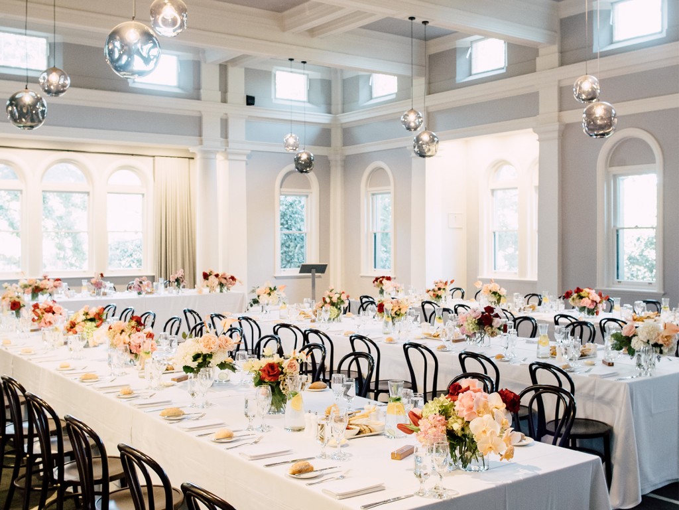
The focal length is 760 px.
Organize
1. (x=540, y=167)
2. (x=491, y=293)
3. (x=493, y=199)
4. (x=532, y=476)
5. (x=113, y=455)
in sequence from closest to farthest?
(x=532, y=476), (x=113, y=455), (x=491, y=293), (x=540, y=167), (x=493, y=199)

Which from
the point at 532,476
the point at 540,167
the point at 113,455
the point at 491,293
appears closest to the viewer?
the point at 532,476

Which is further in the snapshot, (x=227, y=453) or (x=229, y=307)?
(x=229, y=307)

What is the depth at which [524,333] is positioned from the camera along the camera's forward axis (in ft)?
31.8

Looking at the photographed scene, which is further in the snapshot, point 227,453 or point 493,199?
point 493,199

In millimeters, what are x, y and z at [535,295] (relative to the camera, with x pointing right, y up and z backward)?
(2632, -539, -10188)

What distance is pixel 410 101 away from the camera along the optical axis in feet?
43.5

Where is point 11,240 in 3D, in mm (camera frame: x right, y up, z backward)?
(-5566, 242, -12875)

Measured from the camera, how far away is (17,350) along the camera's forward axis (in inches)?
257

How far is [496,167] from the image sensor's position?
13.1 meters

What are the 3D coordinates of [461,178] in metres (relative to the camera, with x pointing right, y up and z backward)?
(2.18, 1.35, -13.52)

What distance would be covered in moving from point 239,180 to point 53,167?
322cm

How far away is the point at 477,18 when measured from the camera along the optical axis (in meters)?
9.41

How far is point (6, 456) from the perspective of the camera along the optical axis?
5902mm

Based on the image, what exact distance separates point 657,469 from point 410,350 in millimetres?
2338

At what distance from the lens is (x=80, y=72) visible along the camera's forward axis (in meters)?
12.3

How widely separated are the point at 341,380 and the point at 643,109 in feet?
24.5

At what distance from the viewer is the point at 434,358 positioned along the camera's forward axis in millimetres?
6184

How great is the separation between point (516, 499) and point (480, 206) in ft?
35.0

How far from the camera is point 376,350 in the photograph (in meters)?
7.00

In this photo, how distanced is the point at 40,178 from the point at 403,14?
7.29 m

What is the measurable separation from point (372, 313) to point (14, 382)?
5.41m

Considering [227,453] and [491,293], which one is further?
[491,293]
